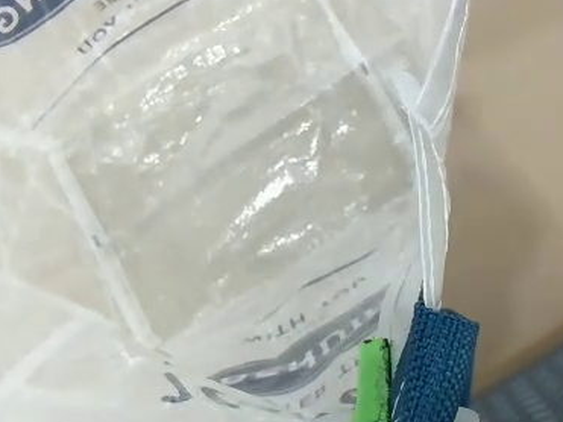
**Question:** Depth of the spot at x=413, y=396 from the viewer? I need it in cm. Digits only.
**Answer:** 10.0

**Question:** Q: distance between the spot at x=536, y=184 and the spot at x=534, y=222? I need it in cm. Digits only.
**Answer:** 2.6

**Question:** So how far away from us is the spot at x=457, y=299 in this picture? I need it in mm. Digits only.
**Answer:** 361

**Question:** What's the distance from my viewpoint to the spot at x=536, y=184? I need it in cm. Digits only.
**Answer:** 34.8

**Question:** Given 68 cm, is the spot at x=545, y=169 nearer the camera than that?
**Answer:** Yes

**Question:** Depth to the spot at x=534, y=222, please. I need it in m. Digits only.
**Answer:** 0.348

